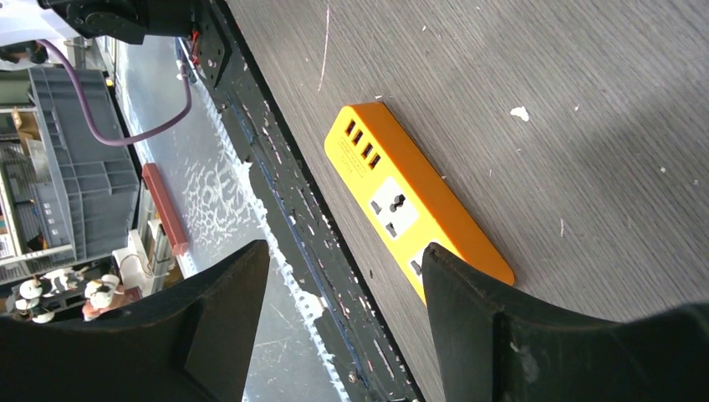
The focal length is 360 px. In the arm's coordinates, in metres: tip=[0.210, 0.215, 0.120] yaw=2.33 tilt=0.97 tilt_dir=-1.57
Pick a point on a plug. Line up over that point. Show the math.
Plug: pixel (417, 213)
Going straight down, the gripper lands at: (478, 201)
Offset right in the image ≈ -0.025 m
Offset up in the image ≈ -0.007 m
Image right, in the arm's axes = (cos(yaw), sin(yaw)) = (cos(2.33), sin(2.33)) = (-0.688, 0.725)
Image up, in the arm's axes = (-sin(yaw), cos(yaw)) = (-0.725, -0.688)
Move = offset right * image right + offset up * image up = -0.025 * (-0.688, 0.725) + (-0.007) * (-0.725, -0.688) = (0.022, -0.013) m
Goal = tip + move = (0.210, 0.215) + (0.022, -0.013) = (0.232, 0.202) m
Distance to move = sqrt(0.022^2 + (-0.013)^2) = 0.026 m
Lined up before the move (within 0.02 m)? 0.026 >= 0.02, so no
